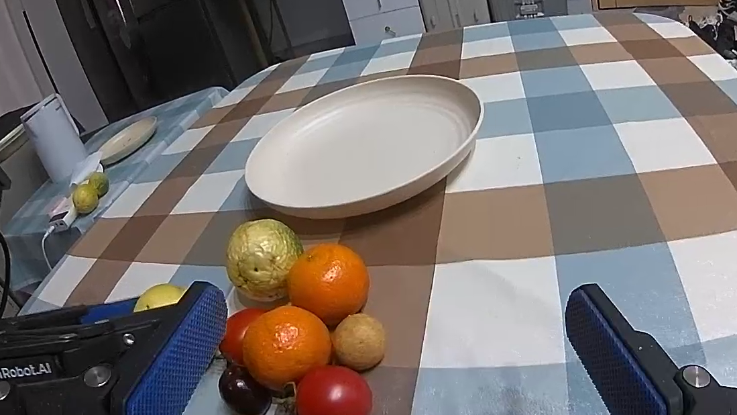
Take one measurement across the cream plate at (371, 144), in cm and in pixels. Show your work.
Physical size ≈ 19.6 cm
Edges: (250, 190), (481, 105)
Size in pixels = √((481 - 250)² + (190 - 105)²) = 246 px
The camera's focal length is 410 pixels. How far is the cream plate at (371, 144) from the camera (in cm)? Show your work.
Distance = focal length × physical size / size in pixels = 410 × 19.6 / 246 = 32.7 cm
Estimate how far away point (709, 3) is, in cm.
191.8
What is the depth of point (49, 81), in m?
2.607
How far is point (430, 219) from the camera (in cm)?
26.3
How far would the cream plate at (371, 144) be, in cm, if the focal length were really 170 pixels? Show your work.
Distance = focal length × physical size / size in pixels = 170 × 19.6 / 246 = 13.5 cm
